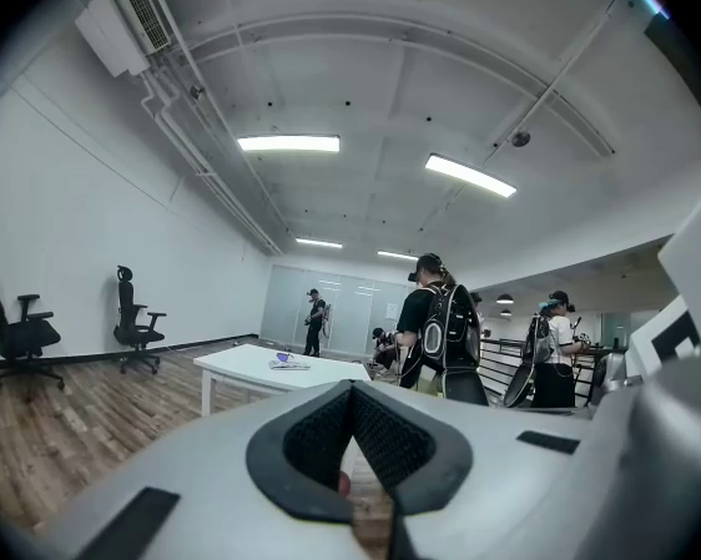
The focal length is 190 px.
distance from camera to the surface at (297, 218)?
4.91 metres
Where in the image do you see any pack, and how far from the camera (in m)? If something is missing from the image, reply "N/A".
(285, 363), 0.90 metres
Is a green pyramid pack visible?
No
